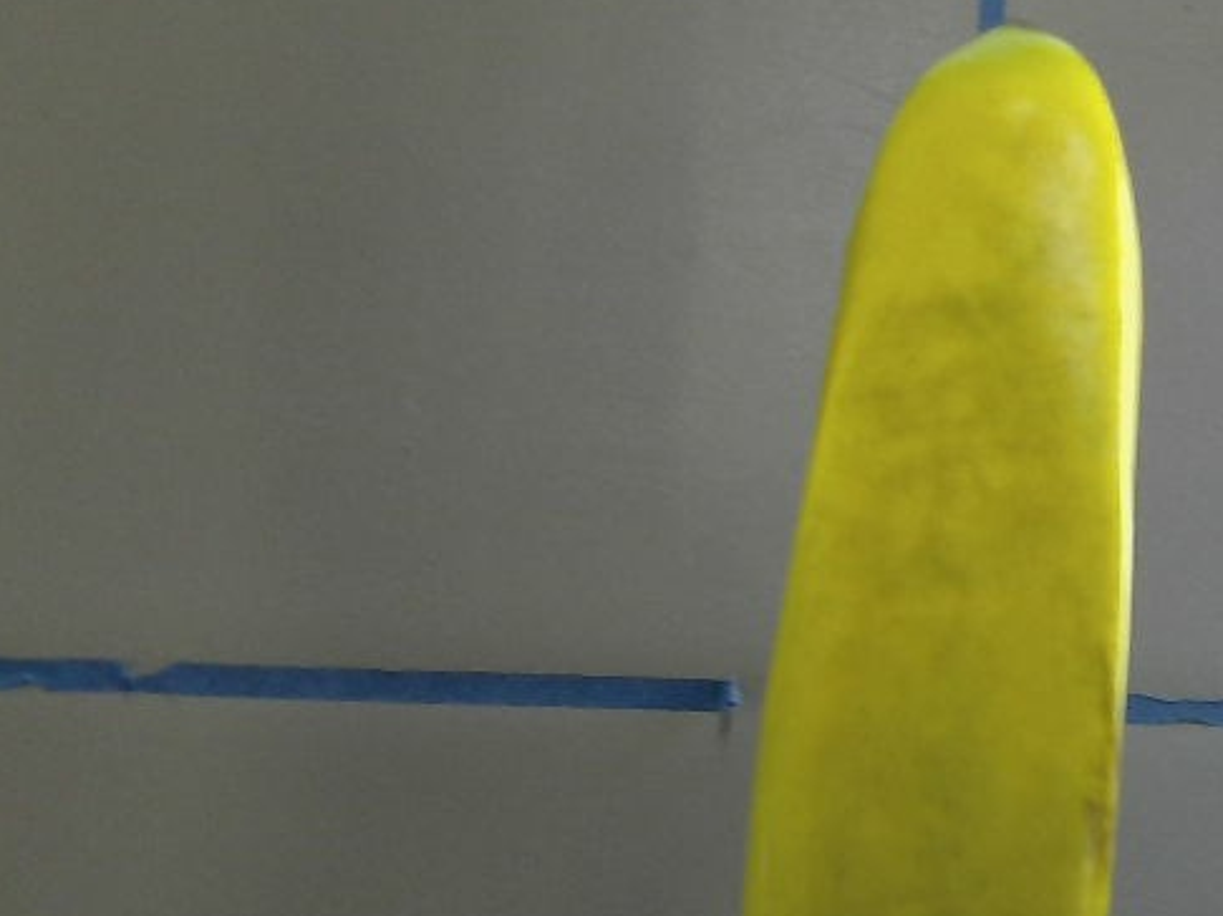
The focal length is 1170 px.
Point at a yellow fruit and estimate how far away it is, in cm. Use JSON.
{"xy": [931, 818], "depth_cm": 10.8}
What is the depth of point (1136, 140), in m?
0.426
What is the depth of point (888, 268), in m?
0.125
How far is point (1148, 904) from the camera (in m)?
0.360
